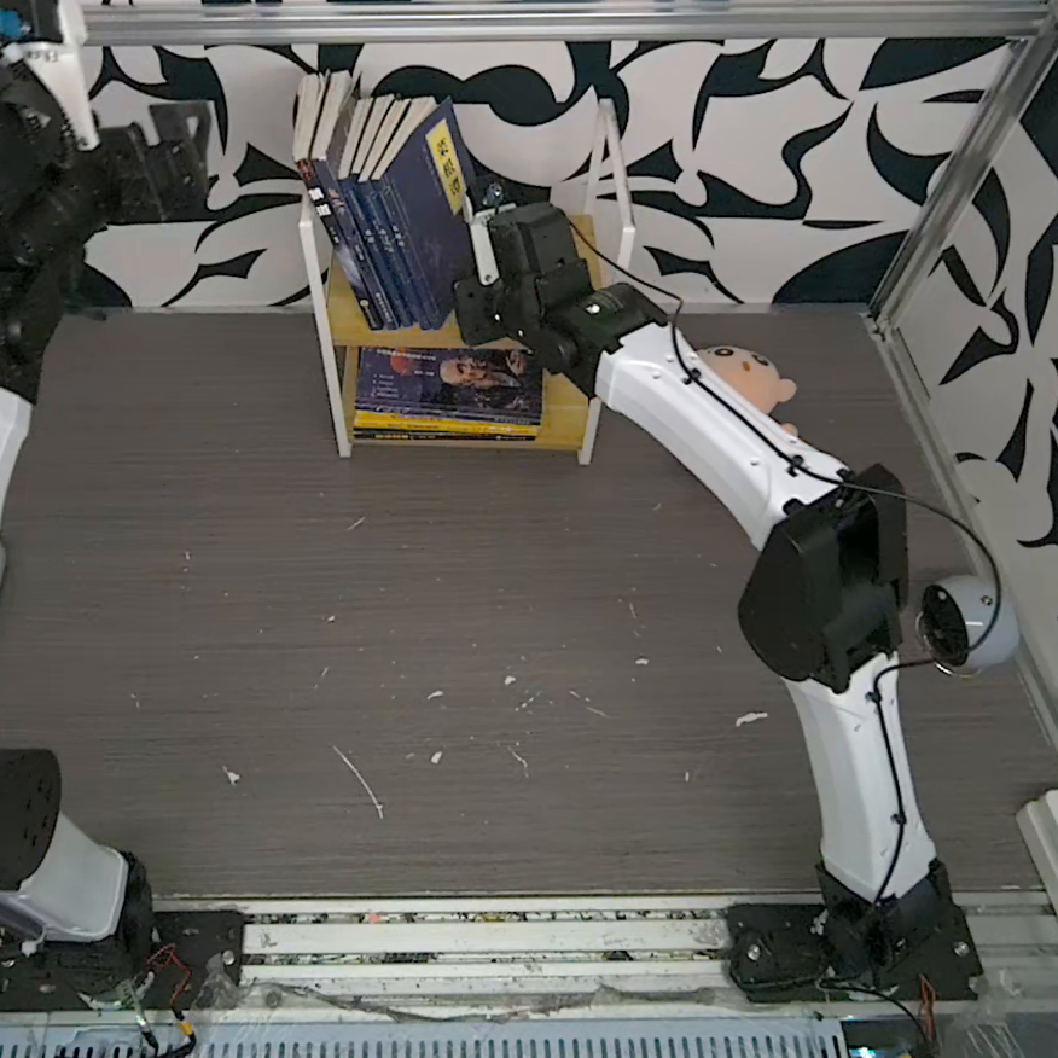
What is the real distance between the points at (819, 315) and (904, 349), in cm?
13.0
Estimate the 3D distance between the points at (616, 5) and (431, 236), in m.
0.33
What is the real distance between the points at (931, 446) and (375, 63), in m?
0.84
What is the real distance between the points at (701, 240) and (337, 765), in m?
0.80
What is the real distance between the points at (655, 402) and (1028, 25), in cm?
70.2
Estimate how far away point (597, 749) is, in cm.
87.0
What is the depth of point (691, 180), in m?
1.14
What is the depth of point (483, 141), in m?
1.08
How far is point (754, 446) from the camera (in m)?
0.60
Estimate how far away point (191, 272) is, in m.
1.24
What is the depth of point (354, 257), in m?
0.86
